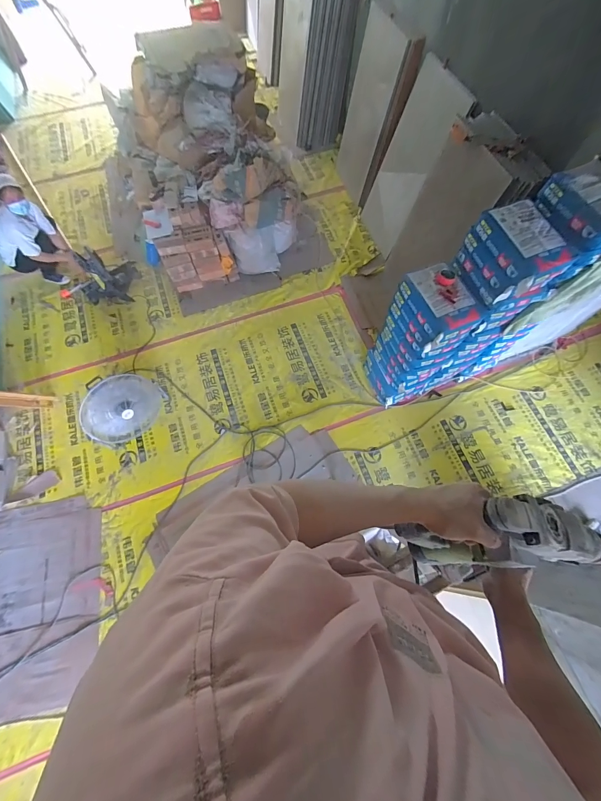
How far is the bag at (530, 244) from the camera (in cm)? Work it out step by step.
Opposite edges: (515, 202), (543, 285)
True size ≈ 38.9 cm
Apparent size = √((543 - 515)² + (285 - 202)²) = 88 px
Focal length ≈ 320 px
Depth = focal length · true size / apparent size = 320 · 38.9 / 88 = 141.5 cm
